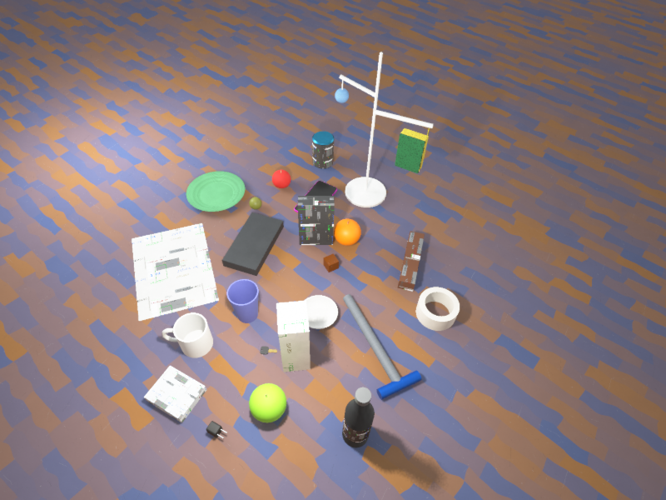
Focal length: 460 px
What depth would a depth sensor at the camera report for the bowl near (320, 312)?
=> about 1.23 meters
What's the camera's distance to the cup near (244, 296)?
=> about 1.21 meters
From the camera, how far is the hammer near (381, 355)?
=> about 1.13 meters
Is point (395, 124) nearer than 4 meters to the camera or not? True or false?
=> true
Please determine whether point (169, 400) is closer to the camera than point (357, 86). True or false?
=> true
